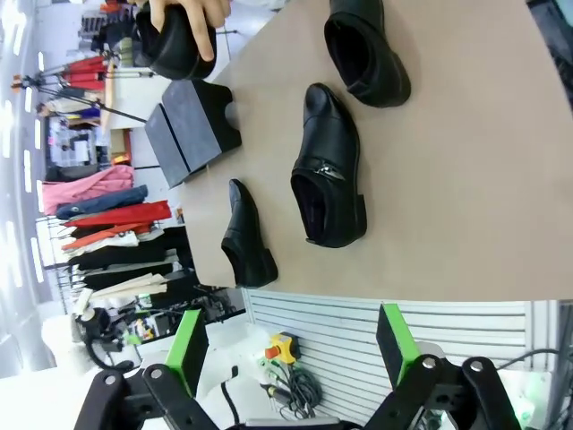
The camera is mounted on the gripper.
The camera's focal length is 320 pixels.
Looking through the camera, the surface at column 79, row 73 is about 358.0 centimeters away.
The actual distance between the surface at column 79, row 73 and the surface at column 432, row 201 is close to 487.5 centimeters.
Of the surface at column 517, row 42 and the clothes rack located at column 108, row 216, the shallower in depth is the surface at column 517, row 42.
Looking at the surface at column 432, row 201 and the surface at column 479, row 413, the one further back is the surface at column 432, row 201.
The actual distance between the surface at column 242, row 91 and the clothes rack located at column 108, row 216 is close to 157.2 centimeters.
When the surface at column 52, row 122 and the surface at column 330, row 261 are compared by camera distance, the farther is the surface at column 52, row 122.
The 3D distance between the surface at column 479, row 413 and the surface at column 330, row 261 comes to 53.2 centimeters.
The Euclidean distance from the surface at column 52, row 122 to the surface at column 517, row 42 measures 631.2 centimeters.
